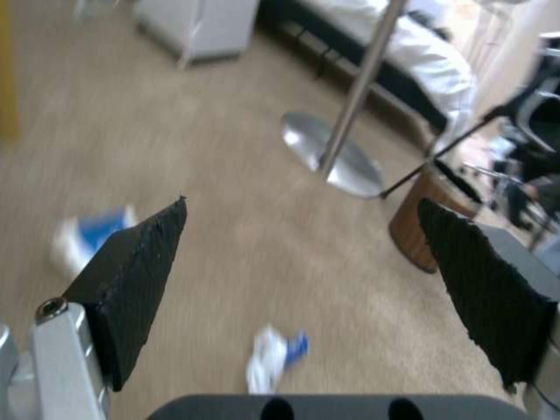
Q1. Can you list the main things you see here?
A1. Gripper fingers, carpet, bed, metal stand, bin, blue-and-white items

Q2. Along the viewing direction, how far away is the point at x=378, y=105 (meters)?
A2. 2.48 m.

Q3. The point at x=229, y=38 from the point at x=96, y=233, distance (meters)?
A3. 1.11 m.

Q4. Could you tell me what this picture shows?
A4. A robot gripper's view of a carpeted bedroom floor with a couple of small blue-and-white items lying on it.

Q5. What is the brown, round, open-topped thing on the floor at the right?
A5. A waste bin

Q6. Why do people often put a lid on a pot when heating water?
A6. A lid traps heat and steam, so the water boils sooner.

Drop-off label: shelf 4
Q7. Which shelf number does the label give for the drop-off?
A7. The label says shelf 4.

